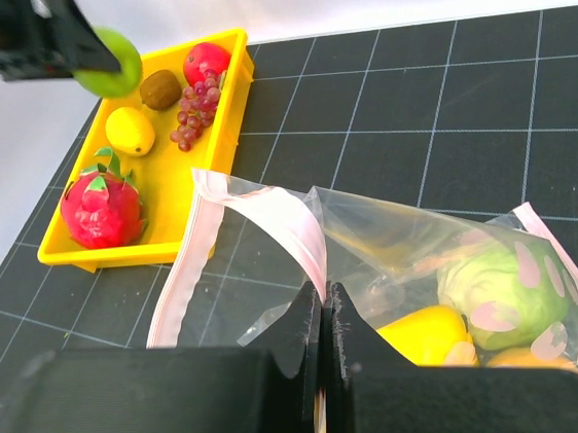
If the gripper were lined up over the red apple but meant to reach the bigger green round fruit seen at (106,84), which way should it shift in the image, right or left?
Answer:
left
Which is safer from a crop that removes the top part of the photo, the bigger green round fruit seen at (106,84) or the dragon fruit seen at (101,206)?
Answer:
the dragon fruit
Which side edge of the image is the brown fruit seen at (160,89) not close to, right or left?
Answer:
right
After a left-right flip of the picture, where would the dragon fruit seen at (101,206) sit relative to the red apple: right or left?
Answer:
right
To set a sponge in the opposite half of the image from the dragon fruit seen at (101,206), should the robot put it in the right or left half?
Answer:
right
